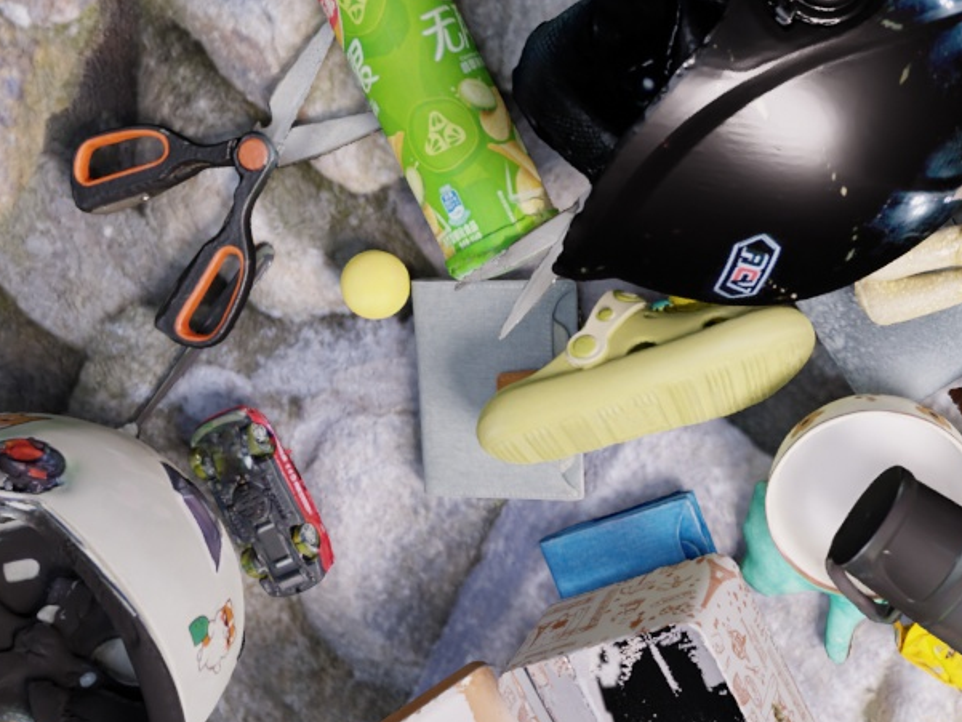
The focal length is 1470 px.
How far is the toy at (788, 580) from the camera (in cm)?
82.8
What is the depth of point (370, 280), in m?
0.841
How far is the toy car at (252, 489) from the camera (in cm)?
89.9
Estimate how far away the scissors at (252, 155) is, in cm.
88.3
